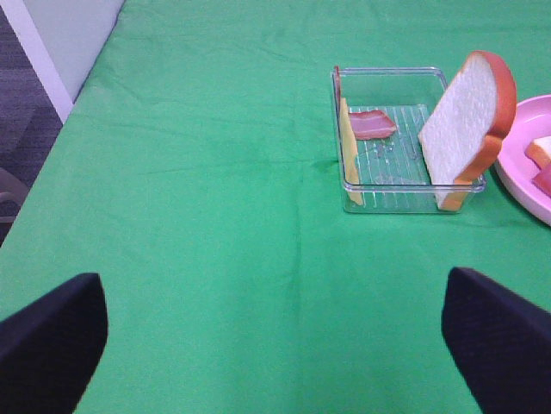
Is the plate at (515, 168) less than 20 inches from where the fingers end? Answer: Yep
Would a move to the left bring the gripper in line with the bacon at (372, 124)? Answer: Nope
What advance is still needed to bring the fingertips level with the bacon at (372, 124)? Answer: Along where the gripper points, the separation between its tips and the bacon at (372, 124) is 0.407 metres.
